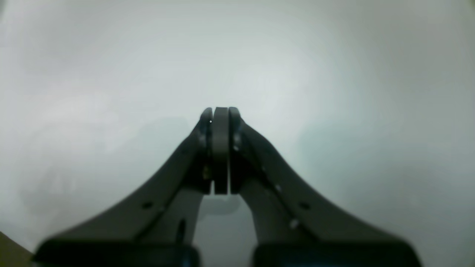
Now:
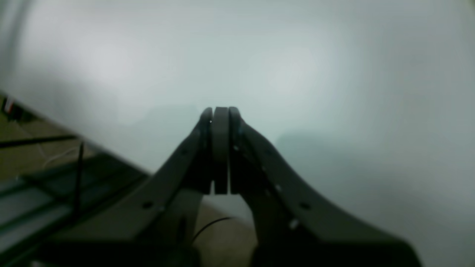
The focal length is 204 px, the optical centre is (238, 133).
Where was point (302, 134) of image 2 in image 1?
[232, 232]
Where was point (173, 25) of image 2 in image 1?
[105, 152]
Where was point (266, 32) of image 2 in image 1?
hidden
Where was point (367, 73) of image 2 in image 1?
hidden
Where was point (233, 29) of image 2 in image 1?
[158, 151]
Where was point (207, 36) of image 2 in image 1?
[136, 158]
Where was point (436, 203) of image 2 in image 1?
out of view
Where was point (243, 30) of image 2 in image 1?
[166, 150]
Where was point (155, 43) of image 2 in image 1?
[92, 169]
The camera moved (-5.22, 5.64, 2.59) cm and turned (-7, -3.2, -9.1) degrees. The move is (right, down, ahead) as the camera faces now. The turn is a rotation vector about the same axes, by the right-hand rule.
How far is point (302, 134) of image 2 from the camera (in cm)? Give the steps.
Same point in image 1: (232, 232)
Lens distortion: small
Corrected for the turn = (232, 232) rotated by (7, 3.2, 9.1) degrees = (230, 202)
Disparity in x = 230 - 302 = -72 px
Pixels from centre = 230 - 238 = -8 px
Depth = (focal length * move right - pixels from centre * move ahead) / disparity = (204 * (-5.22) - (-8) * 2.59) / (-72) = (-1064.88 - (-20.72)) / (-72) = -1044.16 / (-72) = 14.5 cm
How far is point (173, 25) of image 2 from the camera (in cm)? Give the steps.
Same point in image 1: (105, 152)
Lens distortion: small
Corrected for the turn = (105, 152) rotated by (7, 3.2, 9.1) degrees = (121, 107)
Disparity in y = 107 - 25 = 82 px
Pixels from centre = 107 - 133 = -26 px
Depth = (focal length * move down - pixels from centre * move ahead) / disparity = (204 * 5.64 - (-26) * 2.59) / 82 = (1150.56 - (-67.34)) / 82 = 1217.9 / 82 = 14.9 cm
